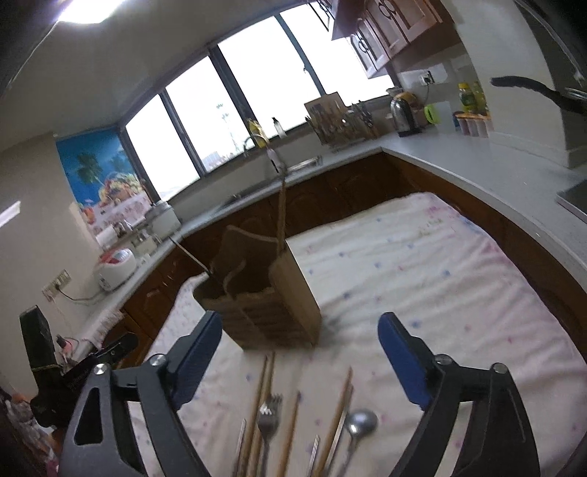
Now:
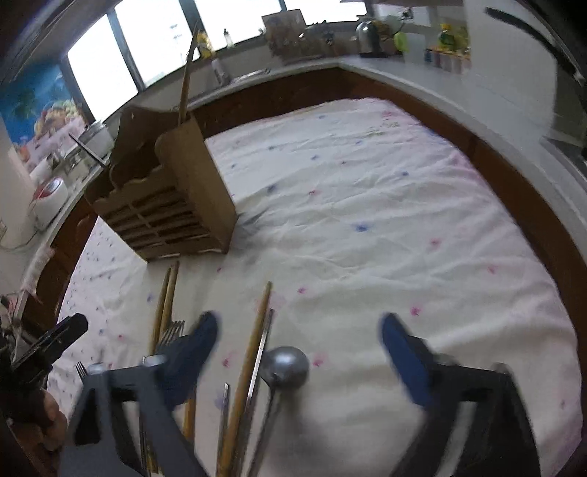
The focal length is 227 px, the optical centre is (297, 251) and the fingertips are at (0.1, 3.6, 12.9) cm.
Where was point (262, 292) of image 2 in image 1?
[345, 376]
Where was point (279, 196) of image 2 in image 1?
[353, 301]
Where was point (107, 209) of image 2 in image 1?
[218, 308]
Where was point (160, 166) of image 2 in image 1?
[271, 288]
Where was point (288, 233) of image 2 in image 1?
[363, 333]
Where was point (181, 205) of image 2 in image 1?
[283, 314]
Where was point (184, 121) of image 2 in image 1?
[282, 251]
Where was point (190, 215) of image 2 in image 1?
[290, 321]
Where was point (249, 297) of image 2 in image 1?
[335, 379]
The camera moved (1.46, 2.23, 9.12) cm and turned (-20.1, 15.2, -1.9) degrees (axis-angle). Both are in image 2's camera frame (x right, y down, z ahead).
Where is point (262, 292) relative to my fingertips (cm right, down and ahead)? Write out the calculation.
Match in image 1: (345, 376)
Lens distortion: too large to triangulate
Depth ~ 19.5 cm
Right of the camera = (x - centre x) * depth / focal length = (262 - 297) * 19.5 / 227 = -3.0 cm
Down from the camera = (y - centre y) * depth / focal length = (292 - 251) * 19.5 / 227 = 3.5 cm
From the fingertips = (right, down, depth) - fingertips = (-3.0, 3.5, 19.5) - (0.1, 3.6, 12.9) = (-3.1, -0.1, 6.6) cm
Would closing now pinch that exact spot? no
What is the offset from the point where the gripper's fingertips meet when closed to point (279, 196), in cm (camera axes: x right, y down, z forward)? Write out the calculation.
Match in image 1: (353, 301)
Lens distortion: too large to triangulate
Depth ~ 27.1 cm
Right of the camera ~ -2.3 cm
Down from the camera ~ -6.7 cm
From the fingertips = (right, down, depth) - fingertips = (-2.3, -6.7, 27.1) - (0.1, 3.6, 12.9) = (-2.4, -10.3, 14.2) cm
Would closing now pinch that exact spot? no
